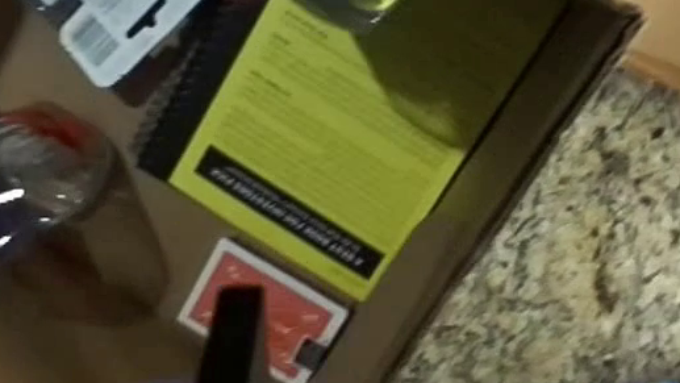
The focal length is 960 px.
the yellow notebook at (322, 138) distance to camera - 0.550 meters
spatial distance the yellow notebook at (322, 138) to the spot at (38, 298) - 0.195 meters
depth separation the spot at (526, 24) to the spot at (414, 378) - 0.108 meters
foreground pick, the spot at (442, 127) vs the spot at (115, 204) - the spot at (442, 127)
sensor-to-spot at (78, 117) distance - 0.603 meters
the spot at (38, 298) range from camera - 0.574 meters
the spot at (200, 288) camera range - 0.609 meters
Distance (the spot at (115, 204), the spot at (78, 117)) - 0.059 meters
